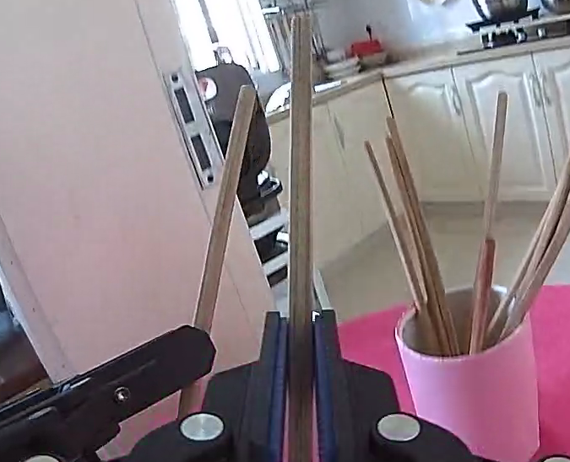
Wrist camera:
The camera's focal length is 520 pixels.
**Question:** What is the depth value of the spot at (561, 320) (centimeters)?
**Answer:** 41.5cm

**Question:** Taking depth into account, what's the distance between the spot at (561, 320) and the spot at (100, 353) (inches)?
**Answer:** 18.2in

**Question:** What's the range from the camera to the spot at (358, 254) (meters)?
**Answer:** 2.451m

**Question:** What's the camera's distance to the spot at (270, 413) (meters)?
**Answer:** 0.088m

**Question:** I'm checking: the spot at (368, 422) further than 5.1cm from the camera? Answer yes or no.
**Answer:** Yes

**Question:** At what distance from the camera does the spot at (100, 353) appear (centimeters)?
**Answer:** 53.0cm

